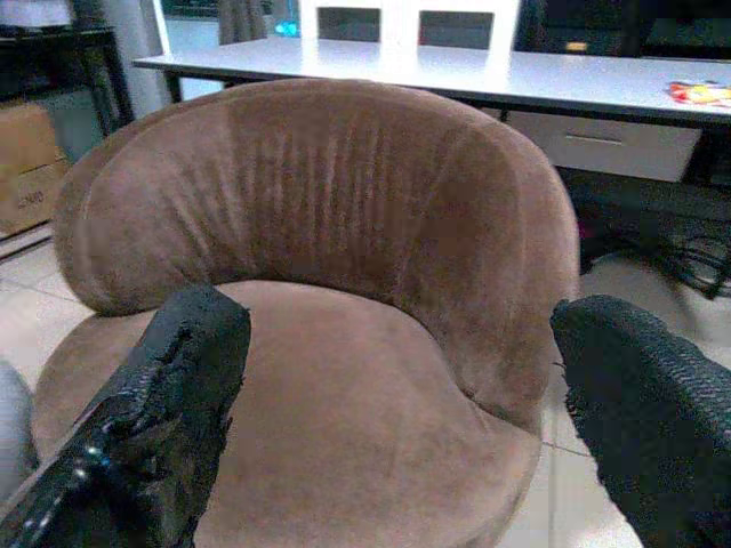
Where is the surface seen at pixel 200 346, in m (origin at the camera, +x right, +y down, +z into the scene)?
(-0.027, 0.013, 0.075)

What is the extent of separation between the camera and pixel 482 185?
644mm

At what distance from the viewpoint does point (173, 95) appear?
1.084 metres

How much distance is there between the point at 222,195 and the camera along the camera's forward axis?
0.817m

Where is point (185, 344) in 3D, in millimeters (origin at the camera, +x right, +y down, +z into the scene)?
(-29, 12, 75)

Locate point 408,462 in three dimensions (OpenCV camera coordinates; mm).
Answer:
(51, 228, 540)

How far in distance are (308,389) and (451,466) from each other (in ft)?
0.673

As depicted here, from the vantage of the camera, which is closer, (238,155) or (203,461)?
(203,461)

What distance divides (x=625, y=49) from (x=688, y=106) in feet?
1.978

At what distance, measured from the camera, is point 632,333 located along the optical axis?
0.080 m

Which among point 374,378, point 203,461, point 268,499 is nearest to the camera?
point 203,461

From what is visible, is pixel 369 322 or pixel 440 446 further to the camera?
pixel 369 322

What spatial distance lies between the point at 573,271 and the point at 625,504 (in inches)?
19.84

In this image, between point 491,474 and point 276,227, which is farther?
point 276,227

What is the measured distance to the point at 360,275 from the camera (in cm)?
81.8

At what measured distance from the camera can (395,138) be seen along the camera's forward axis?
75.4 cm

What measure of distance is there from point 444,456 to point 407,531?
0.101m

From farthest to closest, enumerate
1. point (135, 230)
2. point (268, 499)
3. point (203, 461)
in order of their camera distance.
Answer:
point (135, 230), point (268, 499), point (203, 461)

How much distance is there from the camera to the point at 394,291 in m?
0.800

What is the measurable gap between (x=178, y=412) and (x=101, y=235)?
77.4 centimetres

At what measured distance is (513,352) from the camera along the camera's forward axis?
0.547m

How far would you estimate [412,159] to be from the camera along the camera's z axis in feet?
2.419

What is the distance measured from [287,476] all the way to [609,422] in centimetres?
49.6
